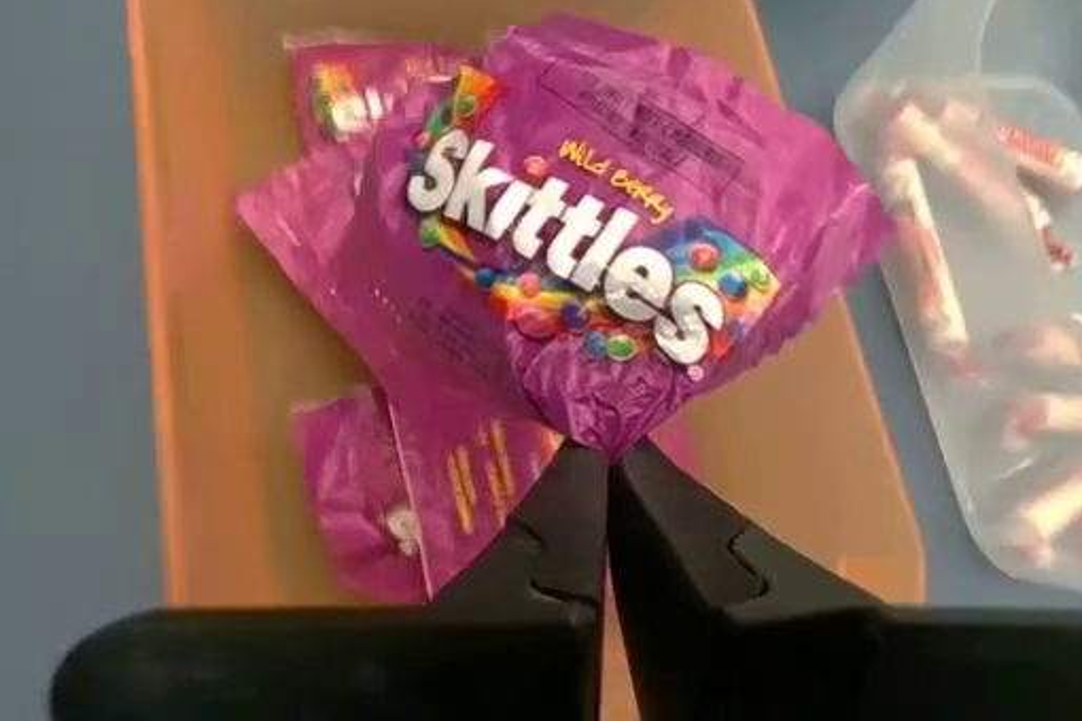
Side to side, the width of the magenta packet at pixel <614, 223> is about 6.4 cm.
Between the magenta packet at pixel <614, 223> and the orange bin, the one more in the foreground is the magenta packet.
